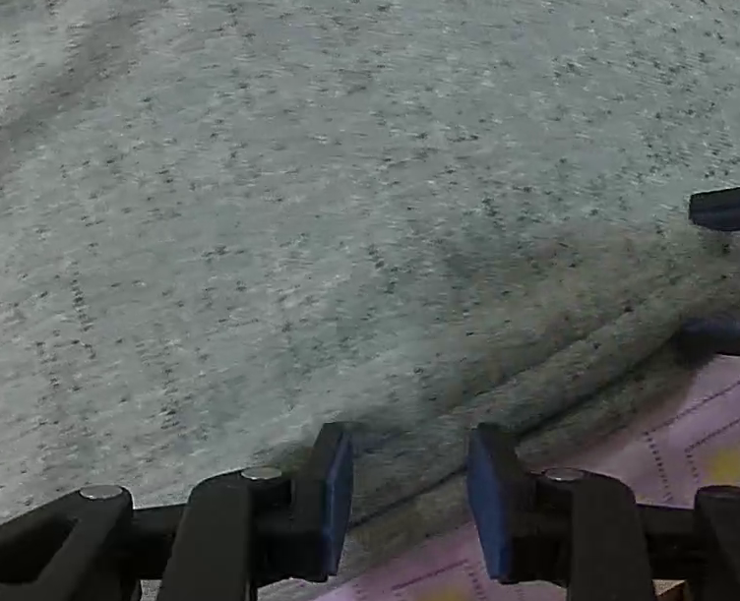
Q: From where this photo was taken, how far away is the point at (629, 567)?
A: 7.7 centimeters.
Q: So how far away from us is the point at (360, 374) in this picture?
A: 16.3 centimeters.
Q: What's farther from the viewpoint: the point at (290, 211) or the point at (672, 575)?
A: The point at (290, 211).
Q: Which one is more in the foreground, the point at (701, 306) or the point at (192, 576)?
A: The point at (192, 576).
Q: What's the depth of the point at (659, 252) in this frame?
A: 16.7 centimeters.
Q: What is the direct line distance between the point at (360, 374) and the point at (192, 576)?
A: 8.8 centimeters.
